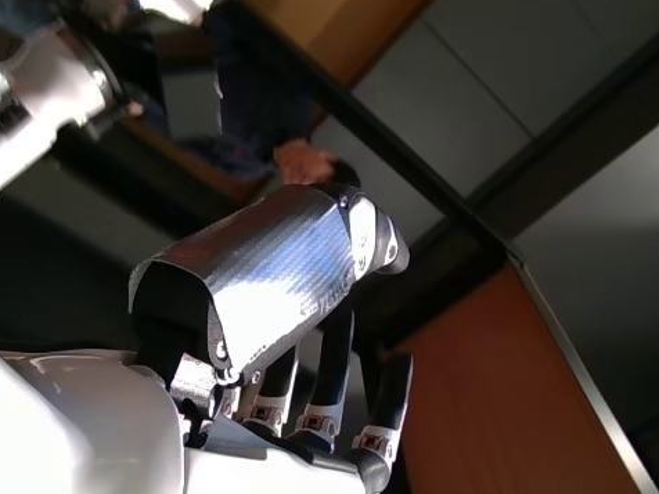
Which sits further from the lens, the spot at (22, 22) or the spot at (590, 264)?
The spot at (590, 264)
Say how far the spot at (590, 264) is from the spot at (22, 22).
2.21 m
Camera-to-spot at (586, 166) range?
2.19 m
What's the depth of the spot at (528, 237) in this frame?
2.25 m
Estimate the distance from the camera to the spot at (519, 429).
0.63 m
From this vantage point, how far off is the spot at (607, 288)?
2.41 m
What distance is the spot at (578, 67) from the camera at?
2.31 m
